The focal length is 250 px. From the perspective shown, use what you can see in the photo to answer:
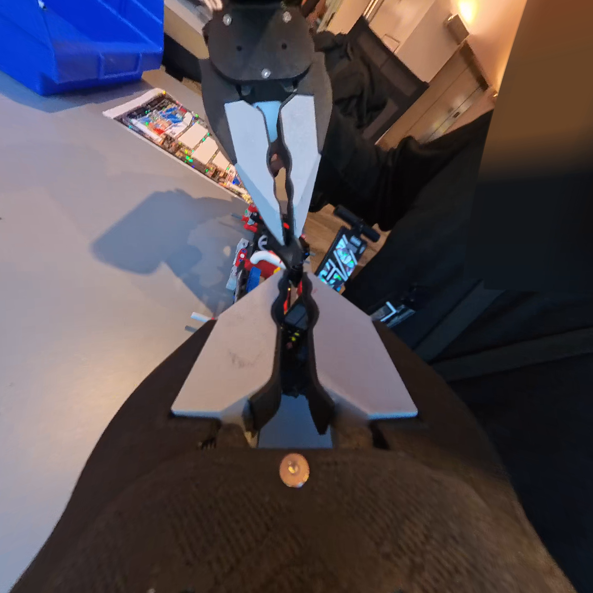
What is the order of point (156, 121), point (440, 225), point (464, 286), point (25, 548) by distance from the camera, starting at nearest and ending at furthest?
point (25, 548) → point (464, 286) → point (440, 225) → point (156, 121)

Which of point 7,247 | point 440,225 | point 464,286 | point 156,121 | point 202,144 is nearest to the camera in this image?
point 7,247

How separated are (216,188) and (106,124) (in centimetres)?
12.9

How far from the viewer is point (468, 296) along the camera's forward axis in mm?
221

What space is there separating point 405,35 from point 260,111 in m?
6.38

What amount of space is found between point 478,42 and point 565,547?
22.179 ft

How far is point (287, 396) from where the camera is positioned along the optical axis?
228 mm

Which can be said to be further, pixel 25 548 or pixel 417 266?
pixel 417 266

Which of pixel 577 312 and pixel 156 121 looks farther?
pixel 156 121

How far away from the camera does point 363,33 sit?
1060mm

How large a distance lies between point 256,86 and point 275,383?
0.20 meters

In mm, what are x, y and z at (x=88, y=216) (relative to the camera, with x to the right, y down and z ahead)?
(-176, -68, 211)

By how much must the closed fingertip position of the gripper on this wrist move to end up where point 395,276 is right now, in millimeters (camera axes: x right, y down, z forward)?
(110, -7, 123)

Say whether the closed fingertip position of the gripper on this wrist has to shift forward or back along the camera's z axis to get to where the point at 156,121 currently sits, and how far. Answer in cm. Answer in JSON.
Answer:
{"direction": "forward", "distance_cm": 18.8}

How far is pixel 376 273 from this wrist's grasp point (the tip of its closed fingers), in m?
0.17

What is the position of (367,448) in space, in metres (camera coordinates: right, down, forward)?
(0.016, 0.035, 0.057)

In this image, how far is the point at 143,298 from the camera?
20.0 centimetres

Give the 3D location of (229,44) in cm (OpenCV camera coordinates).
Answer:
(-4.5, -16.8, 16.6)

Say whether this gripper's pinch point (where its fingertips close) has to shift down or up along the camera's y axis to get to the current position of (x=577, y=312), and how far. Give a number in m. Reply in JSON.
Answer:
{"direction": "down", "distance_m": 0.027}

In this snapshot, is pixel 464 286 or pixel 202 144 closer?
pixel 464 286

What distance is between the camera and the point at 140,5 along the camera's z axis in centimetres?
32.9

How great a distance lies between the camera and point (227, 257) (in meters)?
0.28

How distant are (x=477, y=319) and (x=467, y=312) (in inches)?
0.67

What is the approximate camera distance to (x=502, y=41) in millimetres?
4190

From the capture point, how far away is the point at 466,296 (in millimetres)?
222

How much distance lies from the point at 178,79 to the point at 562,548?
0.78 metres

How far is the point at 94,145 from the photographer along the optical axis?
255mm
